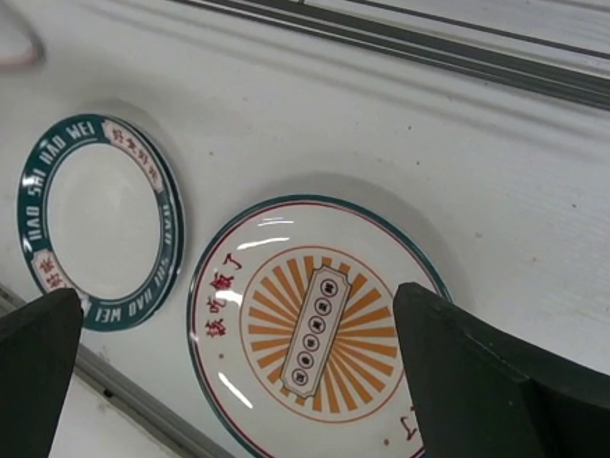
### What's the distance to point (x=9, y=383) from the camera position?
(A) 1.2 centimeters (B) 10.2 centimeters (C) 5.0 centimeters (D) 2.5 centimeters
B

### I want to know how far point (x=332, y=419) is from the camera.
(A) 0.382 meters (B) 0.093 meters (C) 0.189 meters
A

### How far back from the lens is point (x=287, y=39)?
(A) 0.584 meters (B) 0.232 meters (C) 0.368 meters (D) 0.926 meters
C

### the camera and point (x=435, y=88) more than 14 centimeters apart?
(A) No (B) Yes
B

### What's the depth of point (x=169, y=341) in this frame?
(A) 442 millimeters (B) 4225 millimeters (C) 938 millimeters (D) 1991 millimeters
A

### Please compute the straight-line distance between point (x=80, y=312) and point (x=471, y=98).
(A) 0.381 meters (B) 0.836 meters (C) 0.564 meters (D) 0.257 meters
D

